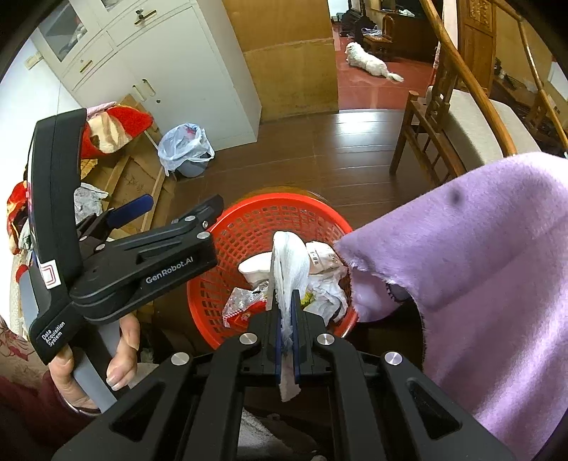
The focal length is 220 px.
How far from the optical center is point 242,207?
27.2 cm

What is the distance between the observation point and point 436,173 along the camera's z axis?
1.722 feet

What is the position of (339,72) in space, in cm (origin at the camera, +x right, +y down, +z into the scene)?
(56.1, -174.6, 169.8)

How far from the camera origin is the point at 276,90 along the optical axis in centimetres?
114.1

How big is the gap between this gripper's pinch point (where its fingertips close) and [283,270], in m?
0.02

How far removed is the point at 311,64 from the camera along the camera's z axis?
96.9 centimetres

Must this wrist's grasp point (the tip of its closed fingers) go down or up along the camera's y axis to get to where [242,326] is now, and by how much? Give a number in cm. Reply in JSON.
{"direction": "down", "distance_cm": 7.8}

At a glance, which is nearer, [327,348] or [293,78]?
[327,348]

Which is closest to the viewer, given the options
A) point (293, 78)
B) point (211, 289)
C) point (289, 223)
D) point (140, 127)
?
point (211, 289)

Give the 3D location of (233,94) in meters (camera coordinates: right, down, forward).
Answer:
(-0.239, -0.686, 0.830)

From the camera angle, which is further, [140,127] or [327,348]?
[140,127]

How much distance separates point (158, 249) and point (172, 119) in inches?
45.29

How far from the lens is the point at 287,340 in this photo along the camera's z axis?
0.355 ft

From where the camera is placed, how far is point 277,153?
1085mm

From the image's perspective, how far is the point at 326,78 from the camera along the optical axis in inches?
41.75

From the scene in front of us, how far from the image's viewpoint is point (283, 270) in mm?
136

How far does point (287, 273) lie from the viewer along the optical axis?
0.442ft

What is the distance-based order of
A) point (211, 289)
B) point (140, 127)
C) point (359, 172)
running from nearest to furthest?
point (211, 289) < point (140, 127) < point (359, 172)

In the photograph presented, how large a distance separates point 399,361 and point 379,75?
2.52 metres

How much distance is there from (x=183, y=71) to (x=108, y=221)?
94.2 centimetres

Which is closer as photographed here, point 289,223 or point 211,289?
point 211,289

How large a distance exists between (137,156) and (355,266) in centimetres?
105.8

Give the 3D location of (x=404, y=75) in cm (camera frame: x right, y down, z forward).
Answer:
(127.9, -179.6, 156.4)

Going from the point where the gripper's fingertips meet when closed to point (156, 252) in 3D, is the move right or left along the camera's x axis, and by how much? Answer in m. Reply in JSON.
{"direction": "left", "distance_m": 0.065}

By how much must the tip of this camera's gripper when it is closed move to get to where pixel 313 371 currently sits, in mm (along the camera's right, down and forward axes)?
(9, 8, -64)

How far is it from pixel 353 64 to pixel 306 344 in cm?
275.0
